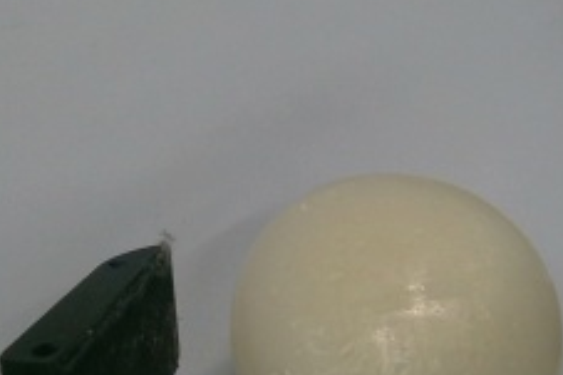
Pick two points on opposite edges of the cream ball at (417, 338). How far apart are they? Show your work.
True size: about 6.2 cm
Edges: (231, 338), (559, 338)
Size in pixels = 559 - 231 = 328 px
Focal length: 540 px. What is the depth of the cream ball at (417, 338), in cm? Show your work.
Distance = focal length * true size / size in pixels = 540 * 6.2 / 328 = 10.2 cm
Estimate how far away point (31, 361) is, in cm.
6.3
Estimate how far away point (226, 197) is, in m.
0.15
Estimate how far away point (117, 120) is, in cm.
16.9
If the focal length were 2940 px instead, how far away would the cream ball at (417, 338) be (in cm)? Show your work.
Distance = focal length * true size / size in pixels = 2940 * 6.2 / 328 = 55.6 cm
